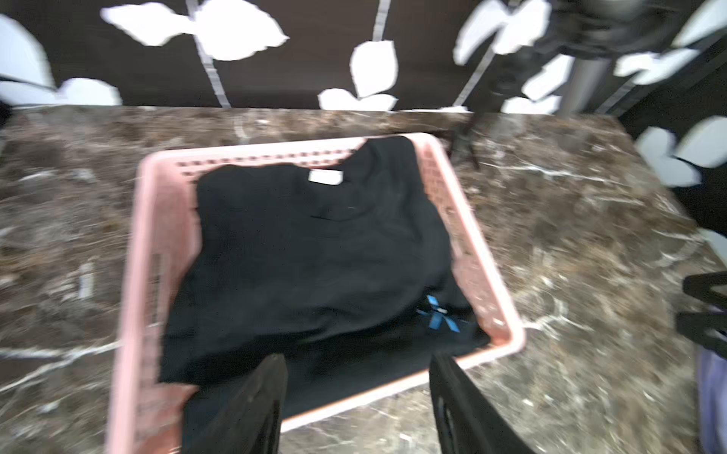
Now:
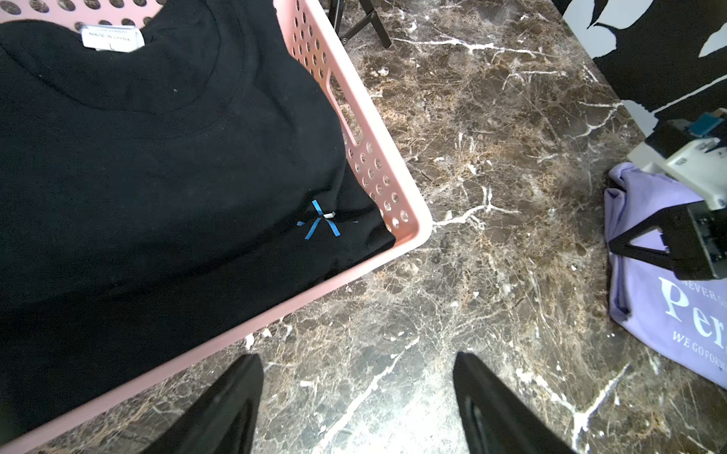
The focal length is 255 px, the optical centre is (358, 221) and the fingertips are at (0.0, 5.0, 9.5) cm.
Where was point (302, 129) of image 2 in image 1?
[426, 243]
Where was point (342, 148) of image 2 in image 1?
[450, 258]
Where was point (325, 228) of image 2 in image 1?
[444, 322]
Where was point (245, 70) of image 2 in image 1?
[395, 201]
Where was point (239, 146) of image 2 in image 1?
[383, 248]
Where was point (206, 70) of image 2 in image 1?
[371, 198]
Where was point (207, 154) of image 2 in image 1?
[364, 251]
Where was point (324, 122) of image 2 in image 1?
[441, 239]
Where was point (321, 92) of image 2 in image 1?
[441, 220]
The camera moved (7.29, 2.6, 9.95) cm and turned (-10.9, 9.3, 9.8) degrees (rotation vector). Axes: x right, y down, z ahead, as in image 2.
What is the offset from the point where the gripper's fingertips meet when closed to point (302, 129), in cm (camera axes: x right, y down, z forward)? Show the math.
In image 1: (426, 243)
Lens distortion: small
Corrected for the turn = (426, 243) rotated by (10.9, -9.3, -9.8) degrees = (382, 186)
Parallax in x = 382 - 302 = 80 px
Pixels from centre = 382 - 358 = 24 px
Depth = (focal length × move right - pixels from centre × move ahead) / parallax = (255 × 7.29 - 24 × 9.95) / 80 = (1858.95 - 238.8) / 80 = 1620.15 / 80 = 20.3 cm
Right of the camera ≈ -4.4 cm
Down from the camera ≈ -6.8 cm
Offset = (right, down, depth) - fingertips = (-4.4, -6.8, 20.3) - (0.0, 5.0, 9.5) = (-4.4, -11.8, 10.8) cm
Would closing now pinch that exact spot? no
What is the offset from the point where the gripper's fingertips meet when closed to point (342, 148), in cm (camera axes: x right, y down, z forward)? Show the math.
In image 1: (450, 258)
Lens distortion: small
Corrected for the turn = (450, 258) rotated by (10.9, -9.3, -9.8) degrees = (406, 197)
Parallax in x = 406 - 342 = 64 px
Pixels from centre = 406 - 358 = 48 px
Depth = (focal length × move right - pixels from centre × move ahead) / parallax = (255 × 7.29 - 48 × 9.95) / 64 = (1858.95 - 477.6) / 64 = 1381.35 / 64 = 21.6 cm
Right of the camera ≈ -1.3 cm
Down from the camera ≈ -5.8 cm
Offset = (right, down, depth) - fingertips = (-1.3, -5.8, 21.6) - (0.0, 5.0, 9.5) = (-1.3, -10.8, 12.1) cm
Would closing now pinch that exact spot? no
